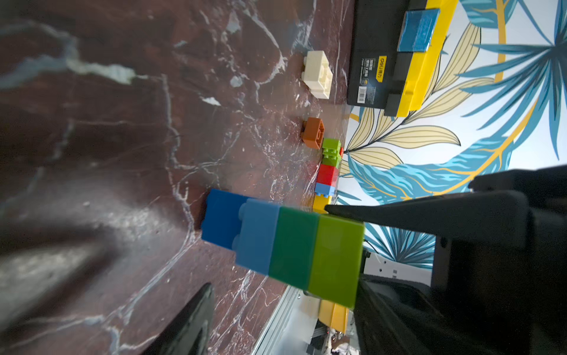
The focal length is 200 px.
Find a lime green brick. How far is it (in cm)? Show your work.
Pixel: (335, 268)
Opposite edges: (313, 257), (360, 265)
Size in pixels = √((360 - 313)² + (265 - 257)²) = 48 px
Real size ≈ 1.9 cm
Depth = focal length × real size / size in pixels = 200 × 1.9 / 48 = 7.9 cm
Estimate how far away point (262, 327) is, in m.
0.289
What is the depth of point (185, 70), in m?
0.104
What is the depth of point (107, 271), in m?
0.088
